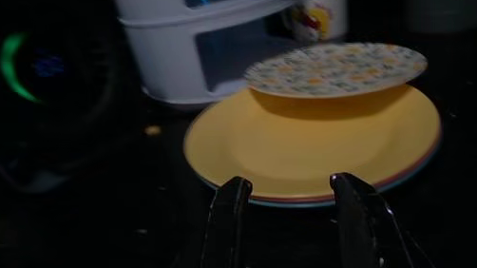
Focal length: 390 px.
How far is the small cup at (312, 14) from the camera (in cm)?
55.9
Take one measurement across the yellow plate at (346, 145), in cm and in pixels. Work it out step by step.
Physical size ≈ 20.4 cm
Edge pixels: (184, 150), (437, 143)
Apparent size = sqrt((437 - 184)^2 + (150 - 143)^2) = 253 px
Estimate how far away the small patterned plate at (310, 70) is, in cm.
41.2
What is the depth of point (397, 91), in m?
0.37
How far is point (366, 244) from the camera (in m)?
0.08
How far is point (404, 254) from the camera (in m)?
0.07
